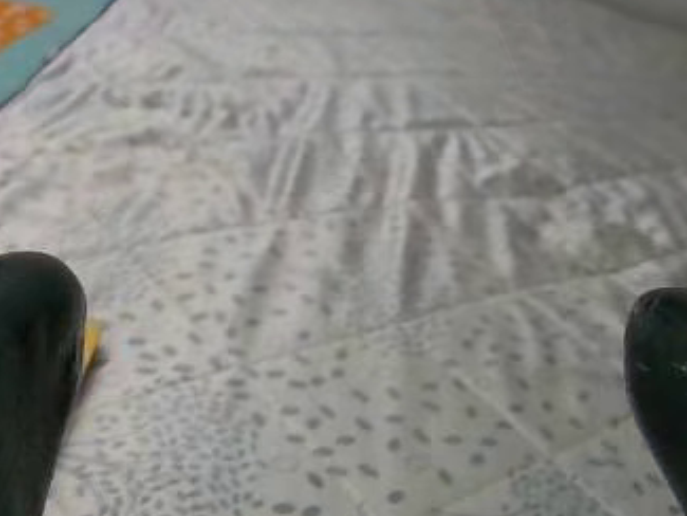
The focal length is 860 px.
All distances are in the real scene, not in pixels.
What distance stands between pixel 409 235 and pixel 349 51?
32.4 cm

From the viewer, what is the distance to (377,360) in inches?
15.72

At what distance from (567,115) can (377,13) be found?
24.3cm

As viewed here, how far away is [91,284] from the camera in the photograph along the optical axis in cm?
38.4

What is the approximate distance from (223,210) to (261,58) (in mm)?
263

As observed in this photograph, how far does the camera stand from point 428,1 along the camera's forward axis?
105.0cm

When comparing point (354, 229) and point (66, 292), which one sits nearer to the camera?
point (66, 292)

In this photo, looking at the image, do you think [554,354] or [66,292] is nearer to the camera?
[66,292]

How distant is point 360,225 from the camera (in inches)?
20.07

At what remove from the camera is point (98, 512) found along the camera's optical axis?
0.281 meters

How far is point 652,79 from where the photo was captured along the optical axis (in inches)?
42.15

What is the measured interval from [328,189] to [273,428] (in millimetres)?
225

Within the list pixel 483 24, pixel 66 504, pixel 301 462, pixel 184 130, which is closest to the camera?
pixel 66 504

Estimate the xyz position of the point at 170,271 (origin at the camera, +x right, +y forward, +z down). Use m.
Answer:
(-0.084, 0.411, 0.007)

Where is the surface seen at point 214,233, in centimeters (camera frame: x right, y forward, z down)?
(-6.8, 45.0, -1.2)

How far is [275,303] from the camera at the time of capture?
415 mm

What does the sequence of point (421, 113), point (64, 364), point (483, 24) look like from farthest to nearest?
point (483, 24) > point (421, 113) > point (64, 364)

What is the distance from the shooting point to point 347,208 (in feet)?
1.719

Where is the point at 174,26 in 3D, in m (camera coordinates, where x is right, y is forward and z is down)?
(-0.141, 0.709, -0.193)

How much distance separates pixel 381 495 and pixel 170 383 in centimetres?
9.5

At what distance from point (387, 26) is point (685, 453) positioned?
2.773 ft

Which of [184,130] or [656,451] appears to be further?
[184,130]

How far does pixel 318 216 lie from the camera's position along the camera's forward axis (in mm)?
502
